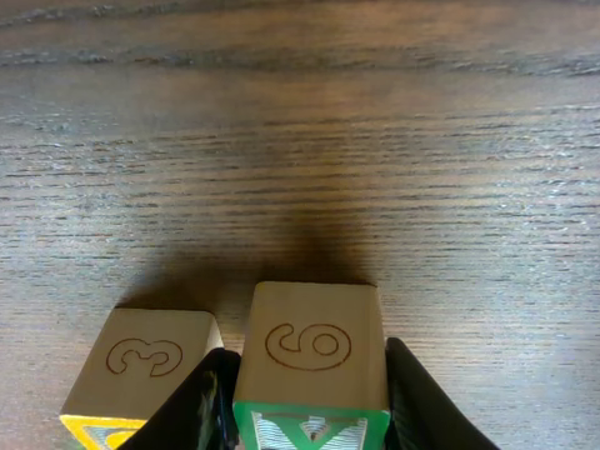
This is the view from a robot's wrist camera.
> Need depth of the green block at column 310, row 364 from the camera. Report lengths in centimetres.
7.8 cm
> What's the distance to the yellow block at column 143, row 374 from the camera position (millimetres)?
94 mm
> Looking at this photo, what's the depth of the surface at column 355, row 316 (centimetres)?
8.6 cm
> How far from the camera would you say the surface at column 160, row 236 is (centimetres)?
9.4 cm
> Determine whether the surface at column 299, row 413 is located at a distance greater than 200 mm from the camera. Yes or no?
no
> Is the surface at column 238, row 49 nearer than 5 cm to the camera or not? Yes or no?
no
